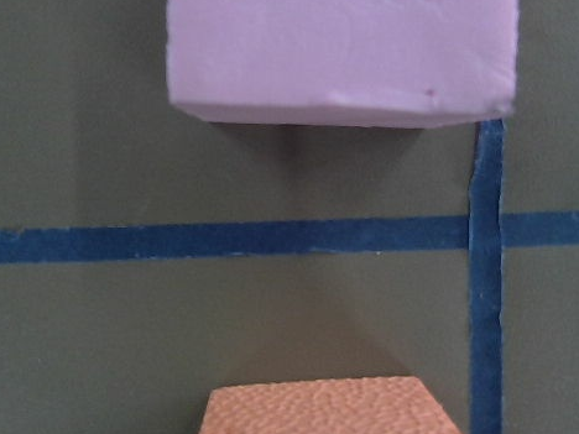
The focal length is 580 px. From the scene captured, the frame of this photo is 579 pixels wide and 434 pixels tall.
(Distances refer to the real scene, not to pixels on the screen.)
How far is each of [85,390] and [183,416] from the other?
0.03 meters

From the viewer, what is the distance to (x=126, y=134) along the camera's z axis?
0.16 metres

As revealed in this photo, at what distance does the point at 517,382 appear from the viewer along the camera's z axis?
0.553 ft

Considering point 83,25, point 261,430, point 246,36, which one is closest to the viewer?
point 246,36

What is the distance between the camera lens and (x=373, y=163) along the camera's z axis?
0.16 metres

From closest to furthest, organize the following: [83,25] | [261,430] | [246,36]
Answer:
[246,36], [261,430], [83,25]

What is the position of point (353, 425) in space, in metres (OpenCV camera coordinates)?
(0.014, 0.048, 0.132)

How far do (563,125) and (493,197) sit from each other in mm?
28

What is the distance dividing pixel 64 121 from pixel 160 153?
27 millimetres

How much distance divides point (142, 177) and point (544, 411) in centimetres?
13.4

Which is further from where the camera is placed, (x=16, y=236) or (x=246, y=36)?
(x=16, y=236)

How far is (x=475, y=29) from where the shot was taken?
101mm

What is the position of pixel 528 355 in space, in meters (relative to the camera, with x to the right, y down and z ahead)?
(0.069, 0.040, 0.168)

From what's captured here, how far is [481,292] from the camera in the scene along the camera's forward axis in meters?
0.17

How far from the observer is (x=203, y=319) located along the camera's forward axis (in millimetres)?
163

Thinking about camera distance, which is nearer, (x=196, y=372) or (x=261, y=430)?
(x=261, y=430)

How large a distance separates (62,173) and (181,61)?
7.5 centimetres

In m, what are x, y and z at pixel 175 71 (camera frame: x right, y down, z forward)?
(-0.020, -0.025, 0.099)

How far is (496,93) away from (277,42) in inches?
1.57

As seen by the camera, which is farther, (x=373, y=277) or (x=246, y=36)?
(x=373, y=277)

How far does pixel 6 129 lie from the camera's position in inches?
6.14

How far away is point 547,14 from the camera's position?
0.16m

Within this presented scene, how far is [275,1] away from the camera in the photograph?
99mm
